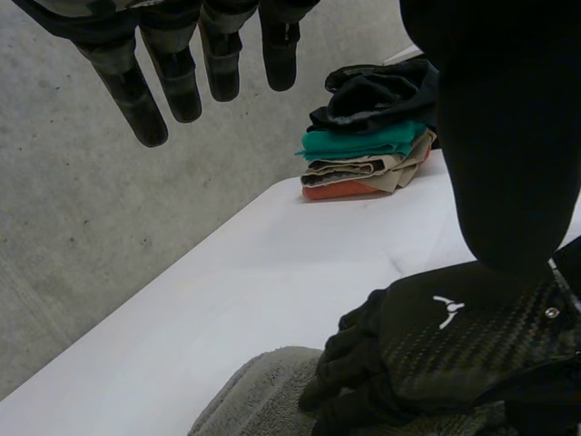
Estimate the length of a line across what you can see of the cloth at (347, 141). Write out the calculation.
Actual size: about 20.0 cm
Edge pixels: (303, 143), (415, 138)
Size in pixels = sqrt((415 - 303)^2 + (143 - 138)^2) = 112 px
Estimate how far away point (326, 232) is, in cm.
60.1
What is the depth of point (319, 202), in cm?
74.7
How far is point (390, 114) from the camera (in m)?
0.57
